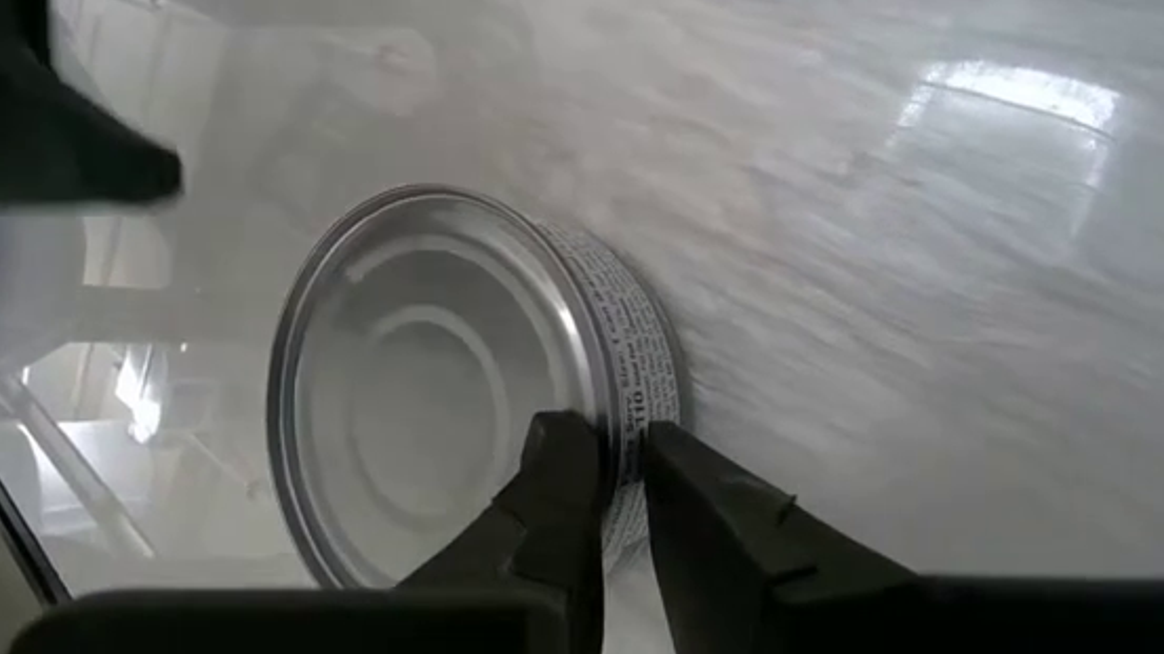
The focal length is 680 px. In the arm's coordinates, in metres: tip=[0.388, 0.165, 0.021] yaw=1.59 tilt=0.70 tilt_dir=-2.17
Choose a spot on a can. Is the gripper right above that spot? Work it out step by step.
Can: pixel (470, 318)
Spot straight below the gripper: (674, 428)
Gap right in the image: about -0.024 m
Gap up in the image: about 0.020 m
Image right, in the arm's axes = (cos(yaw), sin(yaw)) = (cos(1.59), sin(1.59)) = (-0.019, 1.000)
Image up, in the arm's axes = (-sin(yaw), cos(yaw)) = (-1.000, -0.019)
Move = gap right * image right + gap up * image up = -0.024 * (-0.019, 1.000) + 0.020 * (-1.000, -0.019) = (-0.020, -0.024) m
Target = tip + move = (0.388, 0.165) + (-0.020, -0.024) = (0.368, 0.141) m
Distance to move = sqrt((-0.020)^2 + (-0.024)^2) = 0.031 m
Lined up (within 0.02 m)? 0.031 >= 0.02, so no
